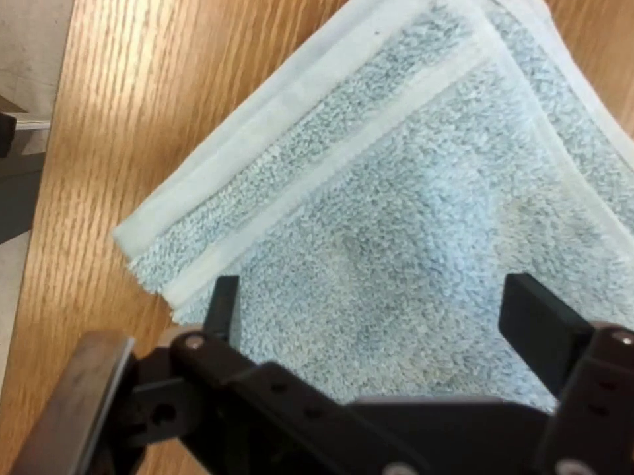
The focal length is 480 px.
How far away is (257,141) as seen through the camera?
188mm

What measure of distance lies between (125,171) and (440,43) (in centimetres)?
13.0

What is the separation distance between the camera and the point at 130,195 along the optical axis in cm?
19.1

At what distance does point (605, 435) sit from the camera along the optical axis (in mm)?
78

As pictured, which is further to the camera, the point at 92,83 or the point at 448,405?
the point at 92,83

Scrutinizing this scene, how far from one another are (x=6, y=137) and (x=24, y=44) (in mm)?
738

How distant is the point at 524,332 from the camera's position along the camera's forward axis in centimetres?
14.8

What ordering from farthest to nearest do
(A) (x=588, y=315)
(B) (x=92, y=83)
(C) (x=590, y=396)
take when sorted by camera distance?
(A) (x=588, y=315) → (B) (x=92, y=83) → (C) (x=590, y=396)

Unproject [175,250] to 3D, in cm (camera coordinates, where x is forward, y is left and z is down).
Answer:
(19.5, 5.8, 0.5)

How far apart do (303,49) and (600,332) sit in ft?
0.437

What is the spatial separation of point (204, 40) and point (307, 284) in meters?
0.104

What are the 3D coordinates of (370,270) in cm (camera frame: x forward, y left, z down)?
(20.3, -2.2, 1.4)

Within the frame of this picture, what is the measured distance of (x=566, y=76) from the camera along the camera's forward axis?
0.628ft

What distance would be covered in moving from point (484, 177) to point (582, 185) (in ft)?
0.132

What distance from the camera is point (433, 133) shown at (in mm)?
191

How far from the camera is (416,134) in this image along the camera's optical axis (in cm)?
19.0

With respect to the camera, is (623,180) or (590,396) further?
(623,180)

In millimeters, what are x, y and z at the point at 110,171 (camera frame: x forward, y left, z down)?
(188, 81, -26)

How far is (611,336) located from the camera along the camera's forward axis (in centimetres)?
11.6

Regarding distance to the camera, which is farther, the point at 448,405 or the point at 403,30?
the point at 403,30

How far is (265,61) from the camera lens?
0.183 meters

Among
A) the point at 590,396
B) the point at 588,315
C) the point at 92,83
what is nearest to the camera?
the point at 590,396

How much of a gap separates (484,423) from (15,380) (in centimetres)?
19.9
